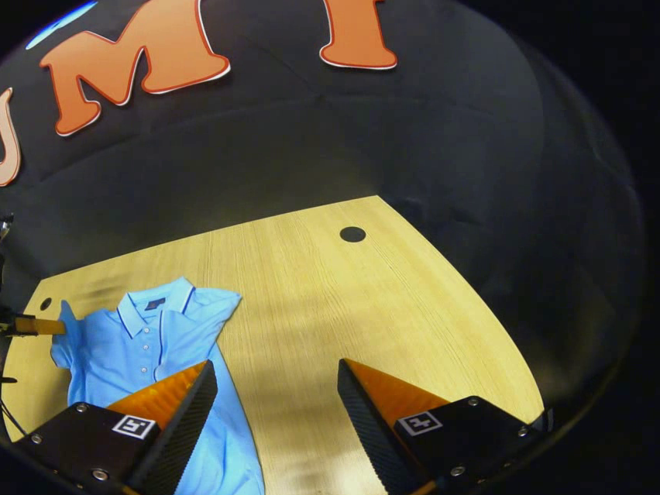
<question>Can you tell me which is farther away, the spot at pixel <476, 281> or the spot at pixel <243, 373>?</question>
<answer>spot at pixel <476, 281></answer>
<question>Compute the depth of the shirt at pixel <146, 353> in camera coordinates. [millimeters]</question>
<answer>266</answer>
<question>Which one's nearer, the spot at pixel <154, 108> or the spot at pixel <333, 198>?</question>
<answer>spot at pixel <154, 108></answer>
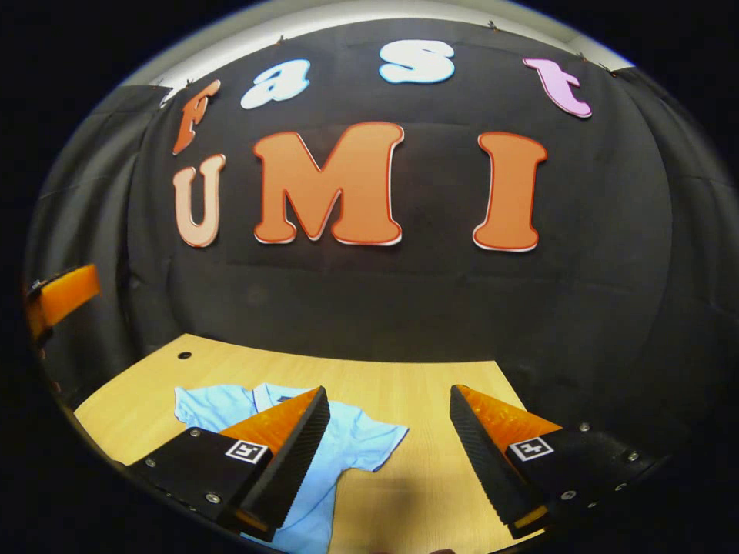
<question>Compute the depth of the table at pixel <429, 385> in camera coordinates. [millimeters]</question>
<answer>537</answer>
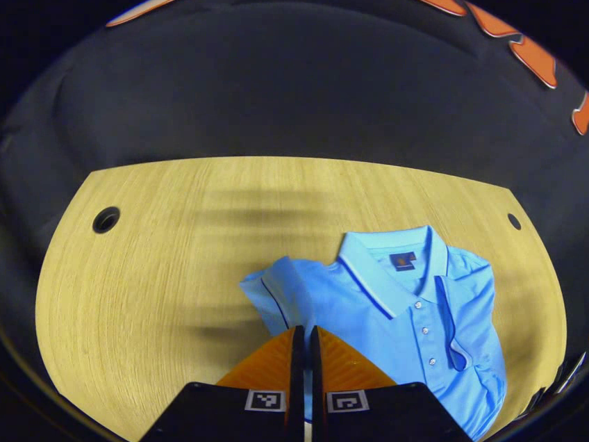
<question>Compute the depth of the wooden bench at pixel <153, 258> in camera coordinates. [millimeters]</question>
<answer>238</answer>
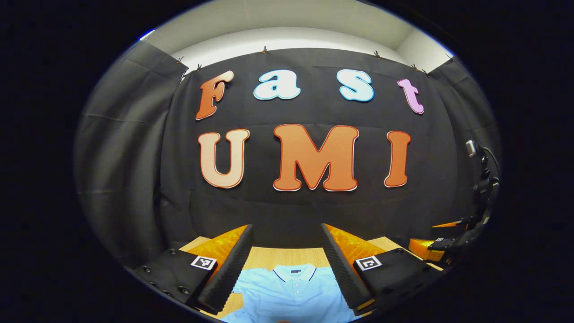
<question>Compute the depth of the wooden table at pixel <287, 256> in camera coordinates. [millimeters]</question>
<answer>554</answer>
